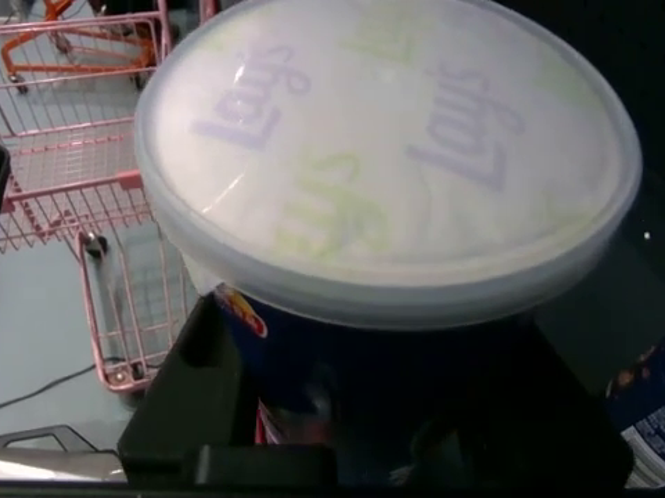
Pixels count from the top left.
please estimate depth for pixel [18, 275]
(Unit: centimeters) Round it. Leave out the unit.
145
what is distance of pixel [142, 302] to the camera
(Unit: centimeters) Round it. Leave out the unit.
136
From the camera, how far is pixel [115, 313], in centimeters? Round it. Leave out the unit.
132
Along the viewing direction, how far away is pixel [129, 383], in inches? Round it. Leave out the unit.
44
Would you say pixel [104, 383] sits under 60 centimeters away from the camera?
no
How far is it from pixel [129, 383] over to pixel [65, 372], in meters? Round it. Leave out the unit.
0.25
